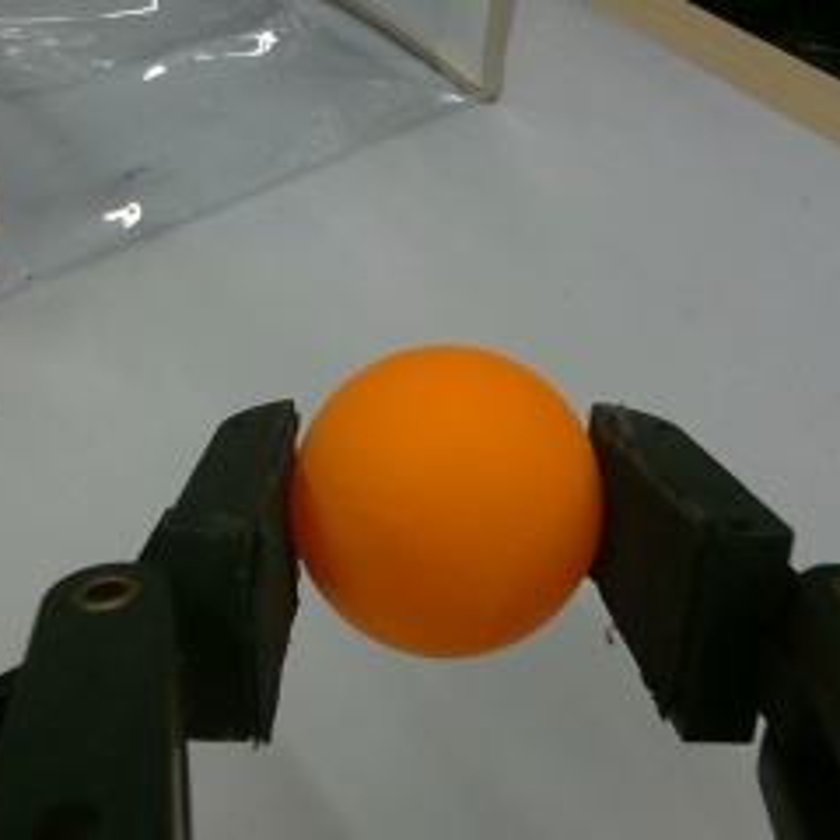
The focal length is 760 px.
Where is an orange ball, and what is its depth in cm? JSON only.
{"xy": [446, 498], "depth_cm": 7.0}
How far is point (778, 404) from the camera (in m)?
0.244
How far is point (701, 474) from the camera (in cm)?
7.6
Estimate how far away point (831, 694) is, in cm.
5.8
